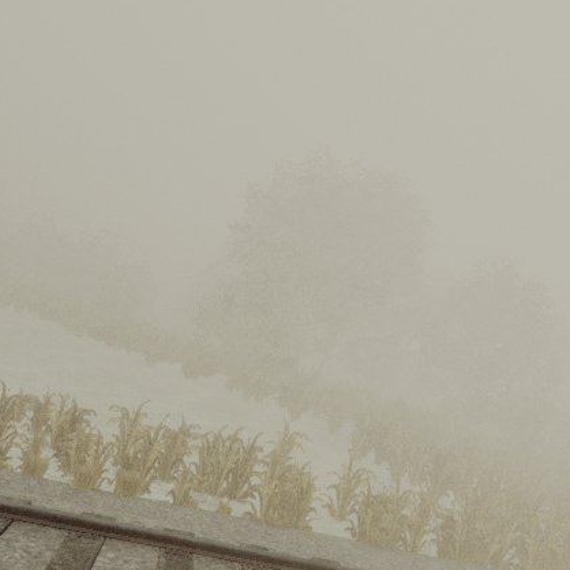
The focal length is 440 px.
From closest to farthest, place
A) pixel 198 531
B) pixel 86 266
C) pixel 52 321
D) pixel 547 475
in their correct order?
pixel 198 531 < pixel 547 475 < pixel 52 321 < pixel 86 266

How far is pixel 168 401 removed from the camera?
1777cm

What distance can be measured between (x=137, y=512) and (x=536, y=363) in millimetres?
28200

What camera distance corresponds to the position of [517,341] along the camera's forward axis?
28.4 m

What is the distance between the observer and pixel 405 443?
14606 millimetres

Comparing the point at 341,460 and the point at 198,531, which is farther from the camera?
the point at 341,460

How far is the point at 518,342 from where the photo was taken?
92.8ft

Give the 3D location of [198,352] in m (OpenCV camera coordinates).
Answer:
(-4.47, 3.65, 22.48)

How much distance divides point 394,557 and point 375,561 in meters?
0.64

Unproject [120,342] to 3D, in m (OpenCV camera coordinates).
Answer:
(-9.23, 3.43, 24.54)

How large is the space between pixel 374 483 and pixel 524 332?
56.0ft

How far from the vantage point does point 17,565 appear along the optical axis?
485 centimetres

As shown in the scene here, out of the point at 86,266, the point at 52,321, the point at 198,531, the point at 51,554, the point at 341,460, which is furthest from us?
the point at 86,266

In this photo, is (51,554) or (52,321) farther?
(52,321)

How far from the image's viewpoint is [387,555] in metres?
7.93

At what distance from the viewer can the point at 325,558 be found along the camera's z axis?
6.90 m

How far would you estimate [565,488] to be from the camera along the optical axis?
14558 mm

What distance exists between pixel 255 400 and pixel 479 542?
13.2 m

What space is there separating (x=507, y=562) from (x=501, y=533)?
628 mm

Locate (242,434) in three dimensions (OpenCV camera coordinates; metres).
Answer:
(-1.61, 5.75, 16.05)

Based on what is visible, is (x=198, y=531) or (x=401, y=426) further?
(x=401, y=426)
